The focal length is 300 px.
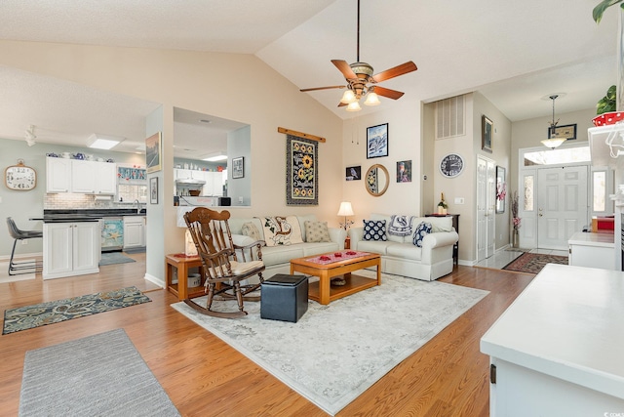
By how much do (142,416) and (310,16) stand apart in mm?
4547

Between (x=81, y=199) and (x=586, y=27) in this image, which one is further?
(x=81, y=199)

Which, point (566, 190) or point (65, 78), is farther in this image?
point (566, 190)

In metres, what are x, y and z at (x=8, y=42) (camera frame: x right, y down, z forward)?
(-3.08, -1.68, 3.04)

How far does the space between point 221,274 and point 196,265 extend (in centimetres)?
76

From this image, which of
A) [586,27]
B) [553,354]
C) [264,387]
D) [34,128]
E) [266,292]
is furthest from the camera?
[34,128]

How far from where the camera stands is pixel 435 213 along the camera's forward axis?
19.5ft

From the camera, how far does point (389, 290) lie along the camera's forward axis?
12.8 feet

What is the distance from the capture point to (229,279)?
308 centimetres

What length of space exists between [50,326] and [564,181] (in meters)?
9.66

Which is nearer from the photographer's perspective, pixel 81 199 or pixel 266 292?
pixel 266 292

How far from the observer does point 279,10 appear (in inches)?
146

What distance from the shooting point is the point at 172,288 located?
392cm

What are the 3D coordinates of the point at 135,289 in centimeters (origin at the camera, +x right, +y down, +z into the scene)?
(-236, 108, 400)

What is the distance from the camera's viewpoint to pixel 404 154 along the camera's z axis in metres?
5.79

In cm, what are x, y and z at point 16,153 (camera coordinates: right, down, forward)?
(-616, -114, 625)

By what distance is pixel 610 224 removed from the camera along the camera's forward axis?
3.76m

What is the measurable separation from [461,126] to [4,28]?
642 centimetres

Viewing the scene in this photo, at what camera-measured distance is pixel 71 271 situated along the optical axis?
4.74 meters

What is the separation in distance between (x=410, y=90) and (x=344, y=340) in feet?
14.7

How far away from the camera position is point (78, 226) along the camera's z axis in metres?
4.81

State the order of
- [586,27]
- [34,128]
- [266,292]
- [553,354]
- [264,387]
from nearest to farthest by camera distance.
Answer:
1. [553,354]
2. [264,387]
3. [266,292]
4. [586,27]
5. [34,128]

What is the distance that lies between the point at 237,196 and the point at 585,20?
532 centimetres
